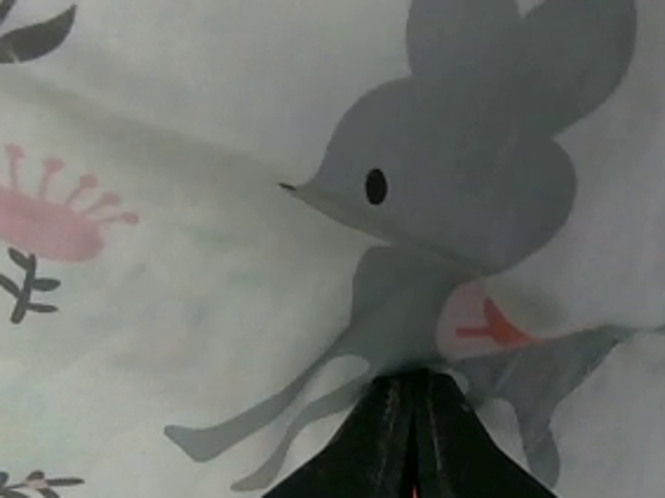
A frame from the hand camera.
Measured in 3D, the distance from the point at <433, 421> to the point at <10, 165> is 6.3cm.
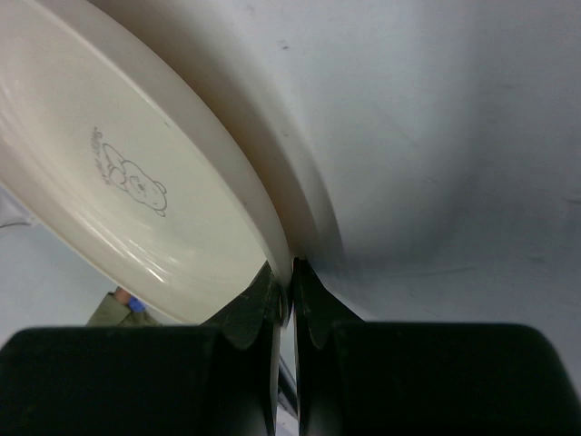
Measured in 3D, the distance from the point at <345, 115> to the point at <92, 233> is 18.9cm.
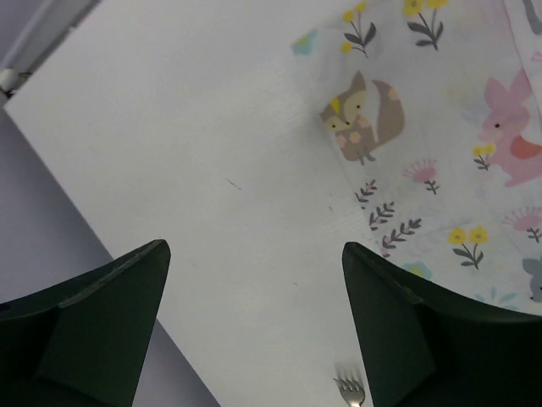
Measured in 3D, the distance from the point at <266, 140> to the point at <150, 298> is 18.0cm.
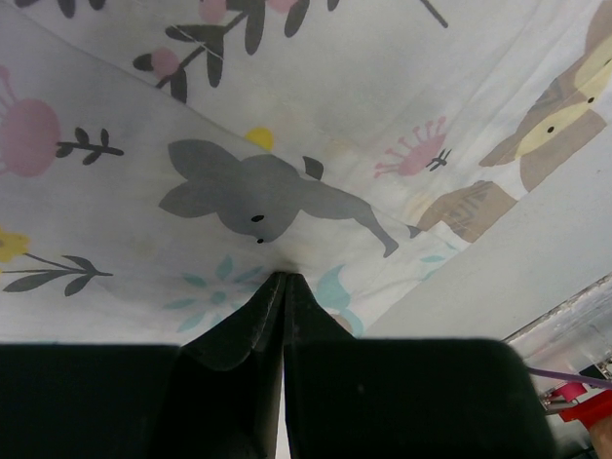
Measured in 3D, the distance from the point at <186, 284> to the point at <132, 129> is 6.1cm.
